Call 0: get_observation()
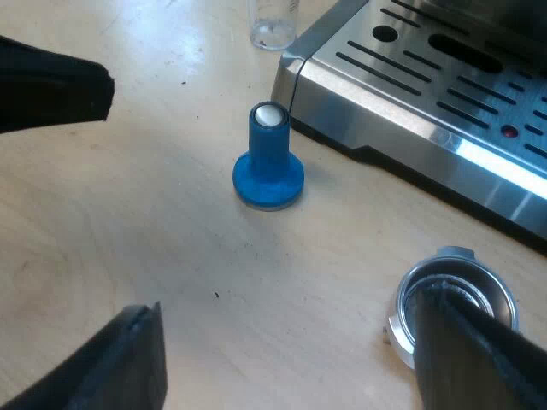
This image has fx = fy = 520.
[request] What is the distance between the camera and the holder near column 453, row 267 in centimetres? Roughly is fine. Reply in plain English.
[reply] The z-distance from the camera to the holder near column 453, row 267 is 27 centimetres.
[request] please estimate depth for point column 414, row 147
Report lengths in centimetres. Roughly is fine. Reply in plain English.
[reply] Looking through the camera, point column 414, row 147 is about 34 centimetres away.
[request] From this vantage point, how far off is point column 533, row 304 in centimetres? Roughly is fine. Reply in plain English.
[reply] Along the camera's viewing axis, point column 533, row 304 is 33 centimetres out.
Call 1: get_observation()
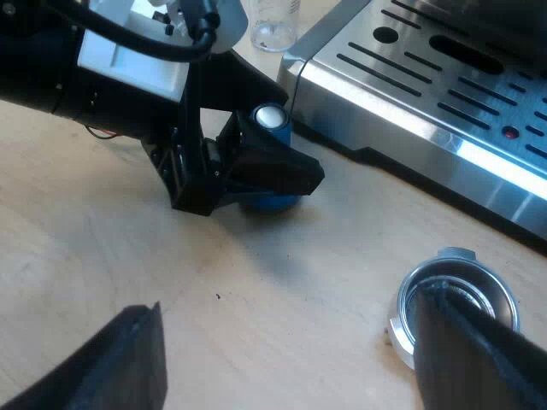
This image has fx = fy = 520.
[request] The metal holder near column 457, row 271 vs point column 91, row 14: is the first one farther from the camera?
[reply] yes
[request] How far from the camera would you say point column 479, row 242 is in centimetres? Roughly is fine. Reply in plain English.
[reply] Point column 479, row 242 sits 36 centimetres from the camera.
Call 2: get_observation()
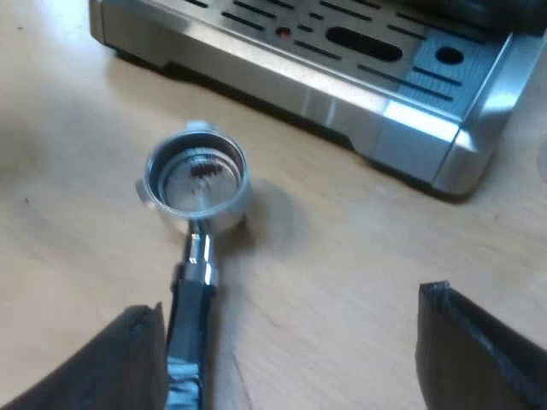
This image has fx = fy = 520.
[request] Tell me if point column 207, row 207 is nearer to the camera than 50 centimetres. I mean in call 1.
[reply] yes
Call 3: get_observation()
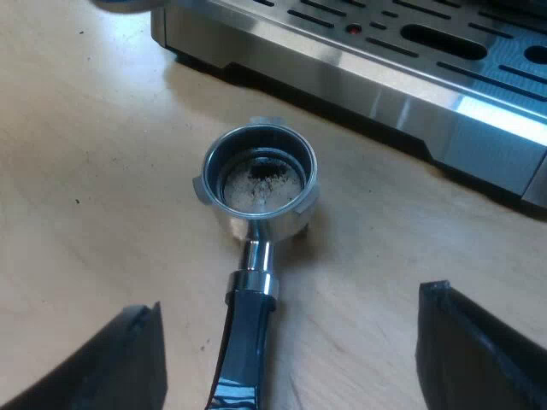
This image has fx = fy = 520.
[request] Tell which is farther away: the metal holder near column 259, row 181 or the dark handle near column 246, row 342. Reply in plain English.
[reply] Looking at the metal holder near column 259, row 181 and the dark handle near column 246, row 342, the one further back is the metal holder.
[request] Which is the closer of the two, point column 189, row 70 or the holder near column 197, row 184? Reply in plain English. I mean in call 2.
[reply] Point column 189, row 70 and the holder near column 197, row 184 differ in depth, and the closer of them is the holder near column 197, row 184.
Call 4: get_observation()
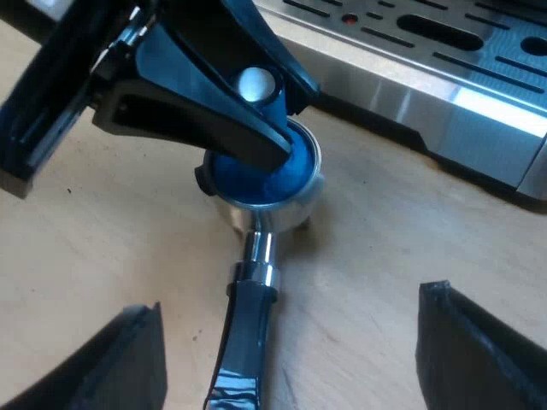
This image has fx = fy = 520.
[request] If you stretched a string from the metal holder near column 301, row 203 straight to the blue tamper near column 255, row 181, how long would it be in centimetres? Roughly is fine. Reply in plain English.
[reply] Measured point to point, the metal holder near column 301, row 203 and the blue tamper near column 255, row 181 are 3 centimetres apart.
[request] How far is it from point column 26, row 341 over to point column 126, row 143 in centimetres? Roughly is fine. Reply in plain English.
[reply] The straight-line distance between point column 26, row 341 and point column 126, row 143 is 15 centimetres.
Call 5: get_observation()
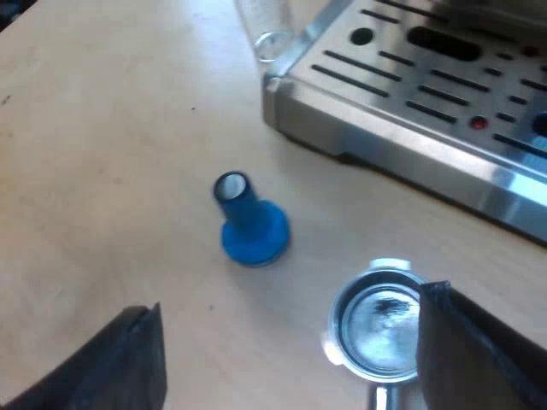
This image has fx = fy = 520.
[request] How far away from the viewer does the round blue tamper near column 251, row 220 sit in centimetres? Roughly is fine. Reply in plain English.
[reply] The round blue tamper near column 251, row 220 has a depth from the camera of 35 centimetres.
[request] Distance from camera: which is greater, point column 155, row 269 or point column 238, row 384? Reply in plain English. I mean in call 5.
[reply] Comparing how far point column 155, row 269 and point column 238, row 384 are from the camera, the farther is point column 155, row 269.
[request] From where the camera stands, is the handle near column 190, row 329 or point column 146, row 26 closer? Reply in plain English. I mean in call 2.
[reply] Checking the handle near column 190, row 329 against point column 146, row 26, the one with less depth is the handle near column 190, row 329.
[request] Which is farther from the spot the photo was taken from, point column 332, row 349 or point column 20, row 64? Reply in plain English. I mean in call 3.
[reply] Looking at point column 332, row 349 and point column 20, row 64, the one further back is point column 20, row 64.
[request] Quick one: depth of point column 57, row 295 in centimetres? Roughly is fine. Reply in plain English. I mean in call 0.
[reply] From where the picture was taken, point column 57, row 295 is about 32 centimetres away.
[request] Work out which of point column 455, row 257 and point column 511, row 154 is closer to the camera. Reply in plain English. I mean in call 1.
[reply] Comparing how far point column 455, row 257 and point column 511, row 154 are from the camera, the nearer is point column 455, row 257.
